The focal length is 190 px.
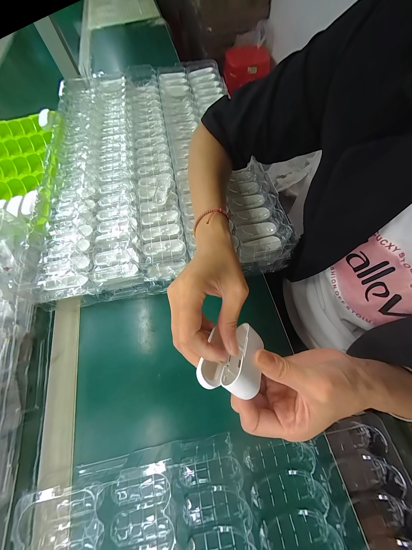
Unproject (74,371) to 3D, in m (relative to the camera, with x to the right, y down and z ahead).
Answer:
(-0.197, 0.145, 0.289)

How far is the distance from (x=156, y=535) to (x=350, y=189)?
399mm

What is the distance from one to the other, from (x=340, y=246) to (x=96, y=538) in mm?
412

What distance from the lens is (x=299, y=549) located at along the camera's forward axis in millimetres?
190

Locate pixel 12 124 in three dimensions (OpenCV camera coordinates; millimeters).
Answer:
(-506, -393, 505)

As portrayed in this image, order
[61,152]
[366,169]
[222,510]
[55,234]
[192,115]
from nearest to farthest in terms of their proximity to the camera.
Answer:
[366,169] → [222,510] → [55,234] → [61,152] → [192,115]

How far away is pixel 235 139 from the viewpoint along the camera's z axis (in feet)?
0.846

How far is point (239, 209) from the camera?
0.333 meters

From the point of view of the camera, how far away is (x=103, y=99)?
1.632 ft

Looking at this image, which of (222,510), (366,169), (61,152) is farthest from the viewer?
(61,152)

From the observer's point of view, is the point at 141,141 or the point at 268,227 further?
the point at 141,141

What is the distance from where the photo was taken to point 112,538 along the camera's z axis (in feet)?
0.652

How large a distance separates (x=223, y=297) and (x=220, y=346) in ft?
0.162

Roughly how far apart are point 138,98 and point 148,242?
1.418ft

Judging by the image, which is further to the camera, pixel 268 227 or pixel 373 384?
pixel 268 227

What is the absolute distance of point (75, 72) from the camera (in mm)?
576

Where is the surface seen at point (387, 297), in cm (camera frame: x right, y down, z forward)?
(19.4, 2.4, 20.6)

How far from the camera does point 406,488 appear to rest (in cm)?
18.5

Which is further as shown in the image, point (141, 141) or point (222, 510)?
point (141, 141)

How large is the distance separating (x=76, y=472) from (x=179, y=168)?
0.474m

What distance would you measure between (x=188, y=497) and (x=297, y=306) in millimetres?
314

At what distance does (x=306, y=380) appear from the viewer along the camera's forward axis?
6.18 inches

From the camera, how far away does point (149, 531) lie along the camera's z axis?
20.0 centimetres
